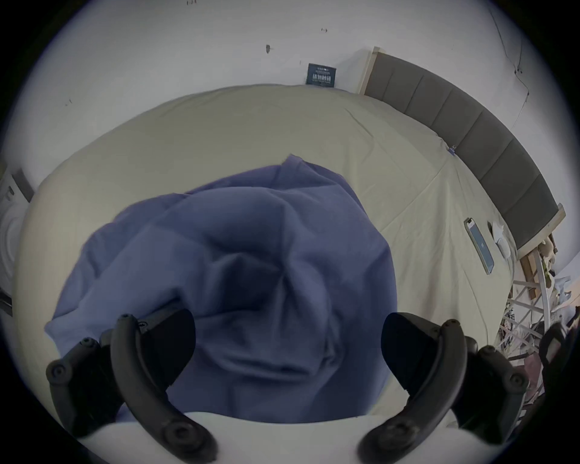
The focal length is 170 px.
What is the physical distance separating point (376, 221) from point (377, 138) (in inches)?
10.86

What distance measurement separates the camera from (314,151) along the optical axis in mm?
269

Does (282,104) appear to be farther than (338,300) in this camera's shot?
Yes

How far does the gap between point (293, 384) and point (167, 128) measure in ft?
1.638

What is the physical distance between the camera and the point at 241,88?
49.0 cm

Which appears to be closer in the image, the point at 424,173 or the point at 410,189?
the point at 410,189

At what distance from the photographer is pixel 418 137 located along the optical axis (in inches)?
16.92

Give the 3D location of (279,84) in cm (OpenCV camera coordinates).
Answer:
(-5.5, -72.7, 63.0)

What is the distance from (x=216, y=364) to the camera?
0.097 metres

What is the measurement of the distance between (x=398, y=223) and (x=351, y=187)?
88 millimetres

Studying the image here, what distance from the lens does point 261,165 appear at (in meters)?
0.232

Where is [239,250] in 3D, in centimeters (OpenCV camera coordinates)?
(-4.4, 1.5, 14.1)

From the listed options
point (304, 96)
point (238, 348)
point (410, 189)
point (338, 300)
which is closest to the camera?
point (238, 348)

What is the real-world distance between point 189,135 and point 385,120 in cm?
58.8

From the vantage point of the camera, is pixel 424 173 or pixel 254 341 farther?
pixel 424 173

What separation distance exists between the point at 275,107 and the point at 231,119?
0.421 feet

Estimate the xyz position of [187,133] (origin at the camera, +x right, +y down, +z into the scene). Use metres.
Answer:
(-0.211, -0.202, 0.270)

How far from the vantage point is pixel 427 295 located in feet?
0.542

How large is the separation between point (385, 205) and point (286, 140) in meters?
0.199

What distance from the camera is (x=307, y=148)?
0.272m

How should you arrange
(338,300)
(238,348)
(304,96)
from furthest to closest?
(304,96), (338,300), (238,348)

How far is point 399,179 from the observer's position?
0.272 m

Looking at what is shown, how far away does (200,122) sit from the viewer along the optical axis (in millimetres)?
301
